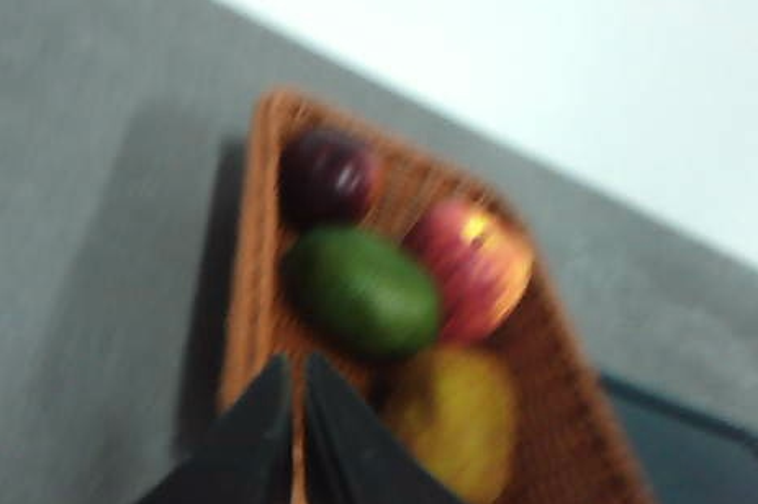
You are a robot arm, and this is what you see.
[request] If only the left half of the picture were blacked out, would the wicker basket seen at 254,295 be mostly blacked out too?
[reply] Yes.
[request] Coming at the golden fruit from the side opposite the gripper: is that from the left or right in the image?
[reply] Right.
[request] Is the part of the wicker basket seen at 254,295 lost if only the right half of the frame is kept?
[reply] Yes.
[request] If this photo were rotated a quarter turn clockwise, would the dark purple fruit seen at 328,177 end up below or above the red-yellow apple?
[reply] Above.
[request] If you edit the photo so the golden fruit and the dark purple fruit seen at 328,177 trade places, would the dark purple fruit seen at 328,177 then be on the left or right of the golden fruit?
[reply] Right.
